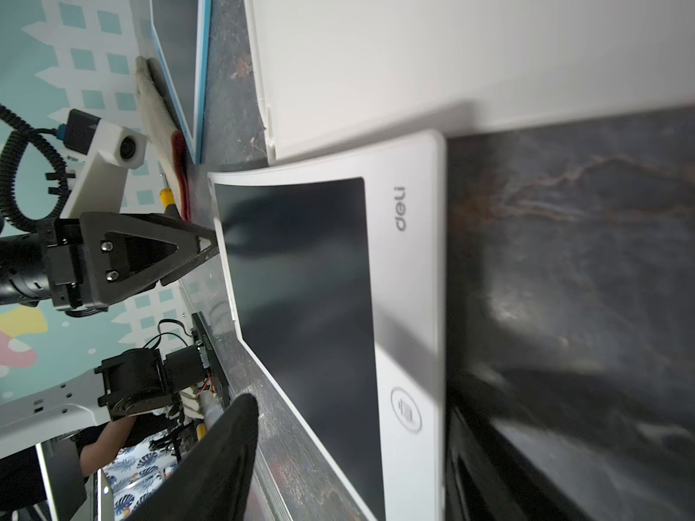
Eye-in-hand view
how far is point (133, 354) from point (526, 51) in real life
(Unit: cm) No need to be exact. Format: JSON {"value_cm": 60}
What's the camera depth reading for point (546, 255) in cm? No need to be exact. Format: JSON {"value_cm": 6}
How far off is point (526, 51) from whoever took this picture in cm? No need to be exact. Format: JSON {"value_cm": 6}
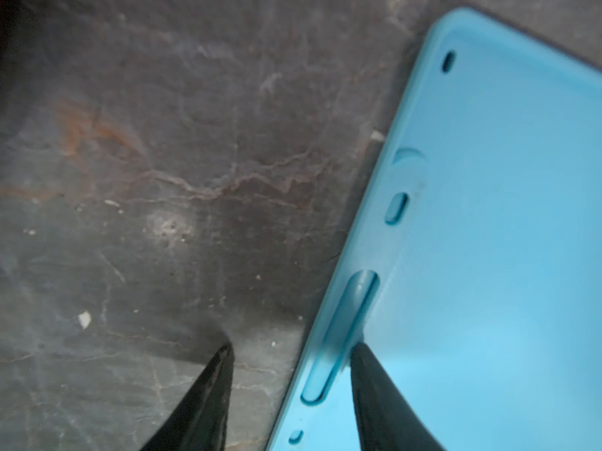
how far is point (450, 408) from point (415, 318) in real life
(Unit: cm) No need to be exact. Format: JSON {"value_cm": 5}
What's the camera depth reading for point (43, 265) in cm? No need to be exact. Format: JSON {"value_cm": 7}
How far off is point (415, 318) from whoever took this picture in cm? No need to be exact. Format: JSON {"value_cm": 10}
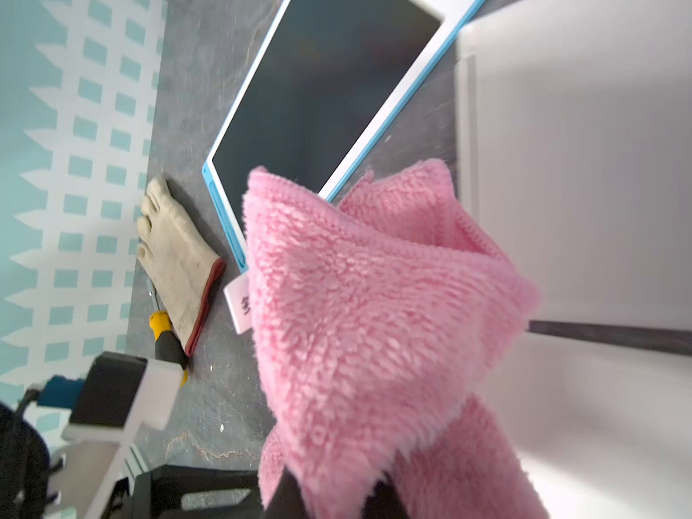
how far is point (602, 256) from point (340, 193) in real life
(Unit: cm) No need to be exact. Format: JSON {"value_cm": 16}
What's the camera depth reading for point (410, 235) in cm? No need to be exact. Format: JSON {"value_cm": 10}
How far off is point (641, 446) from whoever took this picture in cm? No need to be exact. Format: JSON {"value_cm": 12}
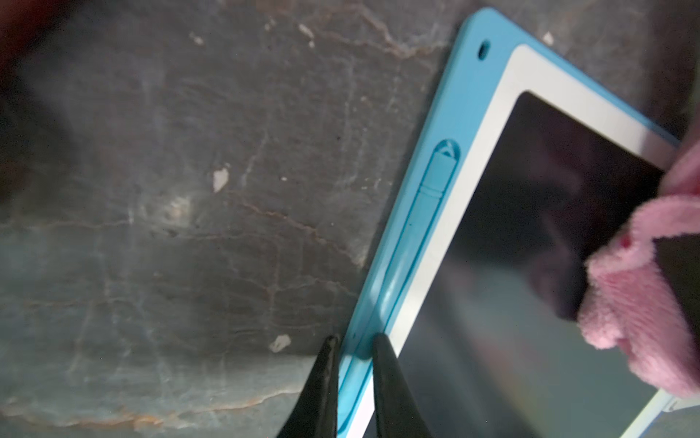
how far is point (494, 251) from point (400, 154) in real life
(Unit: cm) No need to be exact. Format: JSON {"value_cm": 5}
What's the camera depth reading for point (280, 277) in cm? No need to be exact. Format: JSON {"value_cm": 8}
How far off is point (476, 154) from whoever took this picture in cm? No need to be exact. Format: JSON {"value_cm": 8}
